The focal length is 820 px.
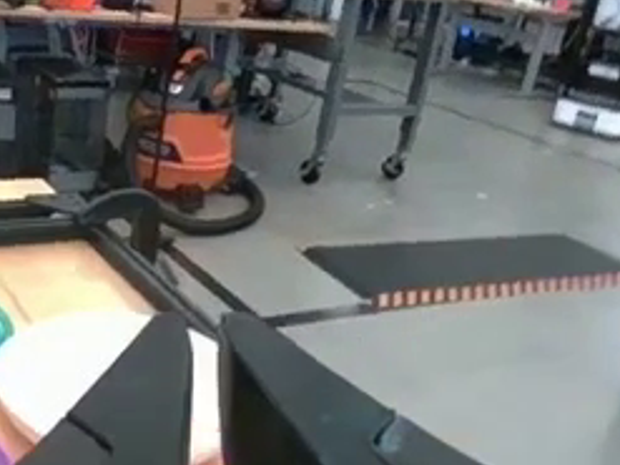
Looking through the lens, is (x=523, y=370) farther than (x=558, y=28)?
No

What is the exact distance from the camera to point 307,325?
264.4 cm

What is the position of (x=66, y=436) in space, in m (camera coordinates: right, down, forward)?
(-0.021, 0.018, 0.068)

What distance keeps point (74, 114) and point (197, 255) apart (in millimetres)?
697

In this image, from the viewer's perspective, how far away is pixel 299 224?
334.7cm

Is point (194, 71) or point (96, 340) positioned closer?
point (96, 340)

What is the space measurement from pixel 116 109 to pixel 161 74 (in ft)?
0.772

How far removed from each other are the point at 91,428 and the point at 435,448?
2.9cm

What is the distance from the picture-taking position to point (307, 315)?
266.5 cm

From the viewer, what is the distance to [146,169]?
3.118 m

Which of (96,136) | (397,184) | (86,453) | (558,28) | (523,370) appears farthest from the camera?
(558,28)

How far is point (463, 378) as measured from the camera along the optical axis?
2.563m

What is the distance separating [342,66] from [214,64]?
692 millimetres

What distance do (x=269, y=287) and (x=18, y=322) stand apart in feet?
7.072

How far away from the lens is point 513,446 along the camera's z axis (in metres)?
2.303

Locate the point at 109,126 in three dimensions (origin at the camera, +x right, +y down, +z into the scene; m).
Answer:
(-0.814, -0.429, 3.231)

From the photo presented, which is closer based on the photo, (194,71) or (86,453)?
(86,453)

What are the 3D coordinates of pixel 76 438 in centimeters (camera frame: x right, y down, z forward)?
(-2.0, 1.8, 6.8)

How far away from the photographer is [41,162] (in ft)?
9.320

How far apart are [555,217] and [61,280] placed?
144.05 inches

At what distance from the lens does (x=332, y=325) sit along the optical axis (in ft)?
8.832

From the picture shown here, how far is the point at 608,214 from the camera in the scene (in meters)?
4.314

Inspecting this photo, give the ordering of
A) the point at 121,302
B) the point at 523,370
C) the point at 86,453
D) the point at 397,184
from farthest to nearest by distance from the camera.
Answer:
the point at 397,184, the point at 523,370, the point at 121,302, the point at 86,453
